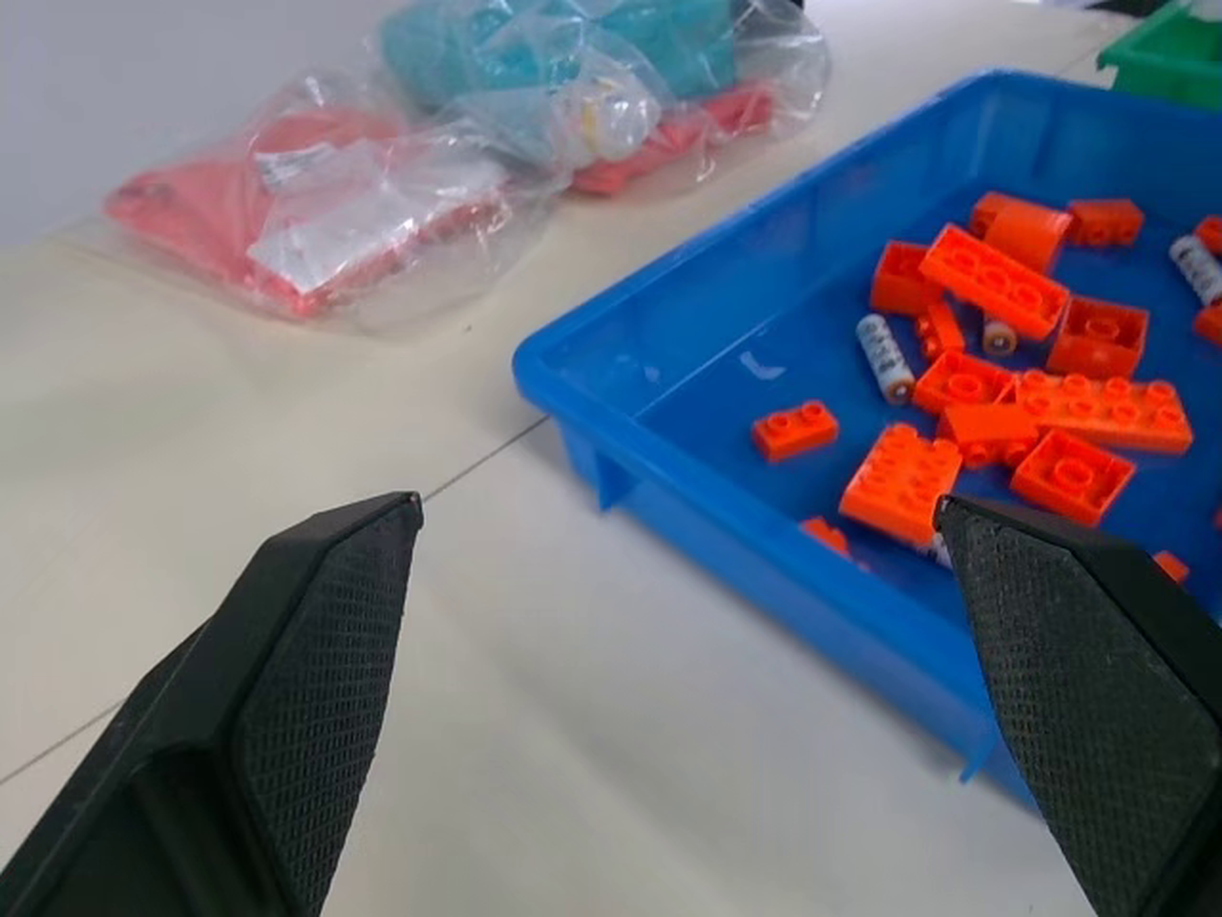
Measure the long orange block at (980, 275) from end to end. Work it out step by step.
Real size ≈ 5.9 cm
Endpoints: (930, 247), (1056, 319)
Size in the image = sqrt((1056 - 930)^2 + (319 - 247)^2) = 145 px
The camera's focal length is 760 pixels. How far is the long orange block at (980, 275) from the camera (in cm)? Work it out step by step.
Distance from the camera = focal length * real size / size in the image = 760 * 5.9 / 145 = 30.9 cm
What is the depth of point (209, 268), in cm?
39.4
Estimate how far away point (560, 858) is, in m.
0.197
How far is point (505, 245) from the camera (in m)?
0.395
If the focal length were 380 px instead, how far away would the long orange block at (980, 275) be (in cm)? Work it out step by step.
Distance from the camera = focal length * real size / size in the image = 380 * 5.9 / 145 = 15.5 cm
